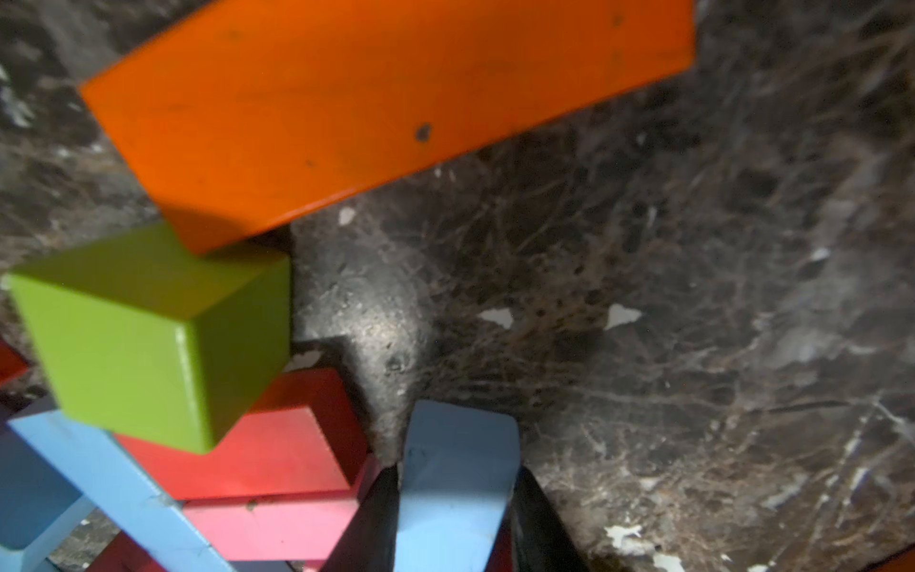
Input: Assuming x increases rightward, does the green cube at (148, 336) have a smaller x-coordinate than the image's centre pixel?
(A) no
(B) yes
Output: B
Input: A robot reported the green cube at (148, 336) as the less distant object compared with the red block at (277, 446). Was that report accurate?
(A) yes
(B) no
Output: A
Input: Printing this photo line by line beginning at the top, would the green cube at (148, 336) start printing earlier than the red block at (277, 446)?
(A) no
(B) yes
Output: B
